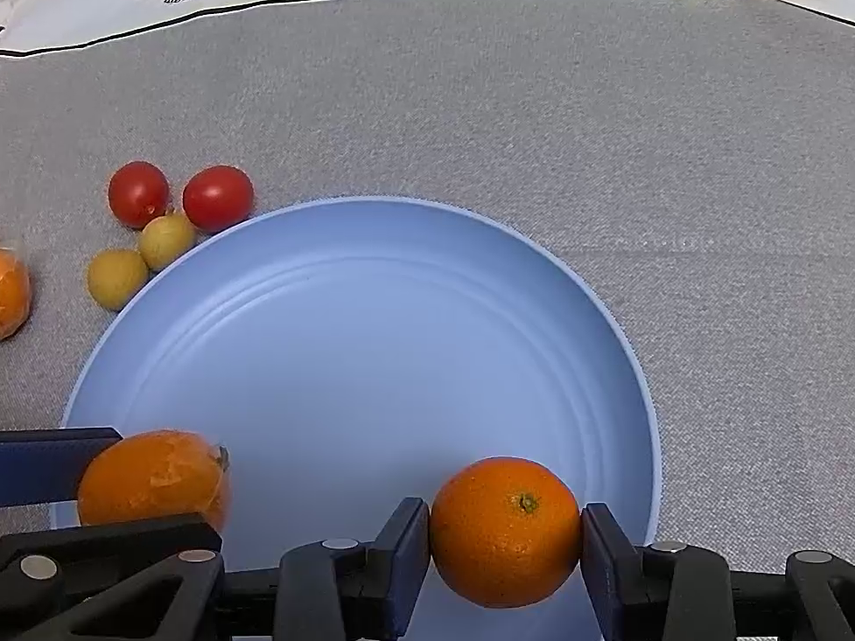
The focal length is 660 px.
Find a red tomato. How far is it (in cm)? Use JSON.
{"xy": [217, 197], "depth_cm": 25.9}
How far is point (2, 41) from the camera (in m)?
0.35
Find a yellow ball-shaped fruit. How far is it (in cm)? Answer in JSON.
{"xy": [115, 276], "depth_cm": 23.9}
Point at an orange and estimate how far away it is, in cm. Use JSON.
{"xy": [504, 525], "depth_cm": 13.9}
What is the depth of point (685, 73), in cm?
32.1
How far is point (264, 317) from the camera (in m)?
0.24
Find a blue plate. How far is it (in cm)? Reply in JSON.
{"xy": [359, 347], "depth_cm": 23.7}
